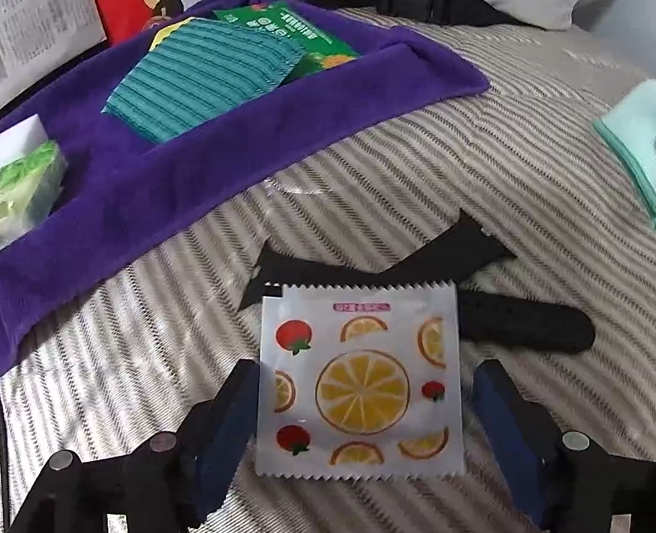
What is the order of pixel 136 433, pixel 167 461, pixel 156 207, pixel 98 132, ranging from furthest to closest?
pixel 98 132 > pixel 156 207 > pixel 136 433 > pixel 167 461

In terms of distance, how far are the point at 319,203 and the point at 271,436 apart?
10.1cm

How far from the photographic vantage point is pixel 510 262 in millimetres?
141

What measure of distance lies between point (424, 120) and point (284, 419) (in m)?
0.17

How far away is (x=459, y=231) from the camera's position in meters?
0.15

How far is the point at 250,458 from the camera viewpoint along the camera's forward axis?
11.0 centimetres

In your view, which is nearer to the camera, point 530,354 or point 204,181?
point 530,354

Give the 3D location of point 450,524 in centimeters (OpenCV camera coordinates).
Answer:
(3.5, 7.9, 9.1)

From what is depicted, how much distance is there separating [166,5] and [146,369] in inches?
12.04

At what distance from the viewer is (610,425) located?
0.321 feet

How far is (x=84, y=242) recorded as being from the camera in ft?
0.45

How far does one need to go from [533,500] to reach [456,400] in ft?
0.17

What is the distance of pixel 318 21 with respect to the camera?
0.745 feet

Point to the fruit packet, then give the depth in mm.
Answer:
(361, 383), 115 mm

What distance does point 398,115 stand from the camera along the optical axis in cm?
19.9

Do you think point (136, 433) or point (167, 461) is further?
point (136, 433)

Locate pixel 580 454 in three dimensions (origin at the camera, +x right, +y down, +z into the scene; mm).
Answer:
(54, 41, 61)

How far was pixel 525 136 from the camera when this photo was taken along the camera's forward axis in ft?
0.61

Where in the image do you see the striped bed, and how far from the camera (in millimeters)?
[591, 186], 162 millimeters
